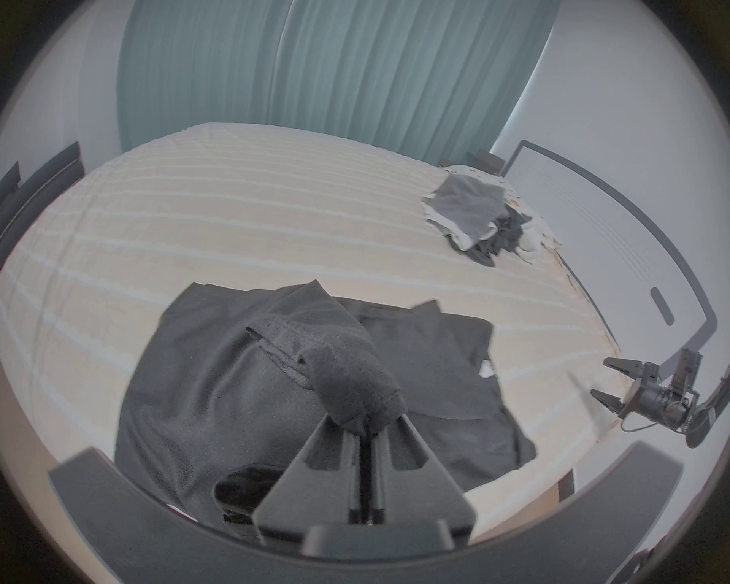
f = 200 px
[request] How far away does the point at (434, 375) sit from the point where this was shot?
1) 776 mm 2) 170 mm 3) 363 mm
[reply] 2)
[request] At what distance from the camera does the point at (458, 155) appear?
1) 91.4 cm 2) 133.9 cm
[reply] 2)
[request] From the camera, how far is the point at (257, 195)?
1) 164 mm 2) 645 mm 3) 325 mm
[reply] 3)
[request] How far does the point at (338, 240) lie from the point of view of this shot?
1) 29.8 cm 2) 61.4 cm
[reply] 1)
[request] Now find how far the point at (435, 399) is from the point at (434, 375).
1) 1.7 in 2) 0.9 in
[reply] 2)
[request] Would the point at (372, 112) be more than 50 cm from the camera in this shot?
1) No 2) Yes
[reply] 2)
